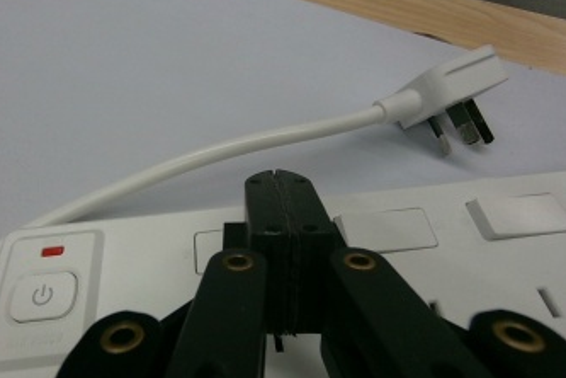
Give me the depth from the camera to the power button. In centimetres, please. 10.5
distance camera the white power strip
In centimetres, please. 11.2
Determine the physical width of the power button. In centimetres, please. 1.8
